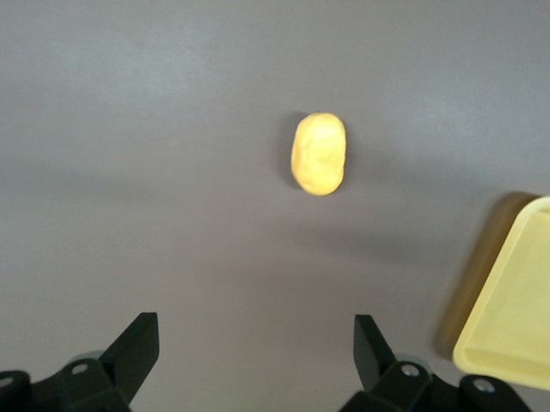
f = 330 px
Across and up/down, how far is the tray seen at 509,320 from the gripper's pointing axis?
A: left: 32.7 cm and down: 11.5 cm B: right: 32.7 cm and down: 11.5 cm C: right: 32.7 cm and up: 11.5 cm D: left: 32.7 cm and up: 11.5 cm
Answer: B
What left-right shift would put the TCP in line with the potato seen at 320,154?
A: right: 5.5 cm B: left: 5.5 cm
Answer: A
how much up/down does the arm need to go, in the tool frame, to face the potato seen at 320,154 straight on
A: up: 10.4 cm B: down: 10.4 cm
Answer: A
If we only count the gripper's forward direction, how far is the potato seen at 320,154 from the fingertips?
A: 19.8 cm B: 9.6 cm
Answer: A
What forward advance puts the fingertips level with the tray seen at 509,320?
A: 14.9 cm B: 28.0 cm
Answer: B
